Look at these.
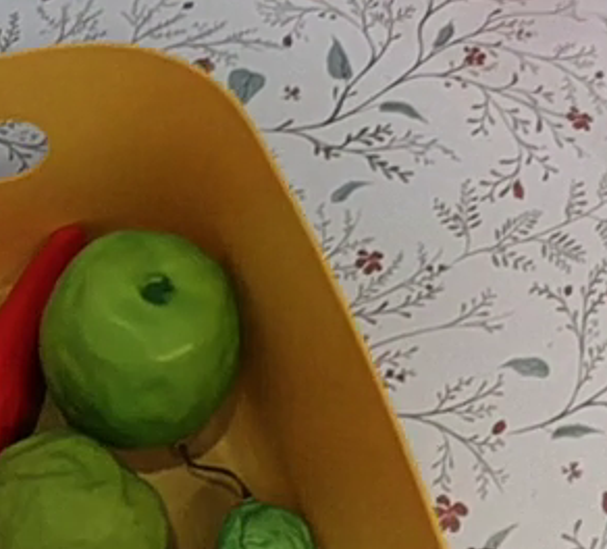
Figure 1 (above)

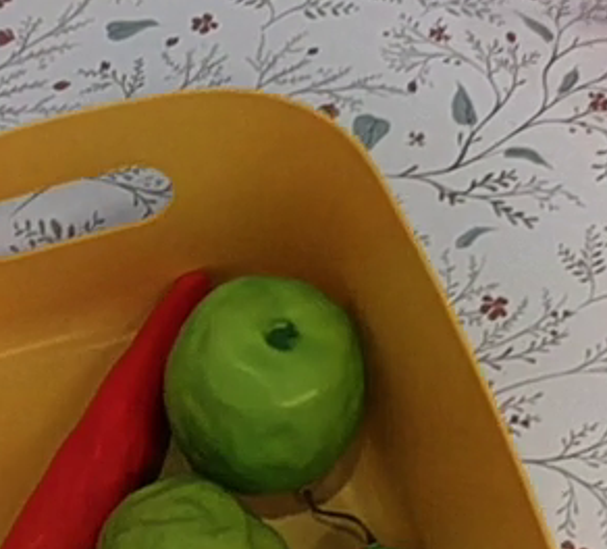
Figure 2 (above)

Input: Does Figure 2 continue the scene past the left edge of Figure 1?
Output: yes
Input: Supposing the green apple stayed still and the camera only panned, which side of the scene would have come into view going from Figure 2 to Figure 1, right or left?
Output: right
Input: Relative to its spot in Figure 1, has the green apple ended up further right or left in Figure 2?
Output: right
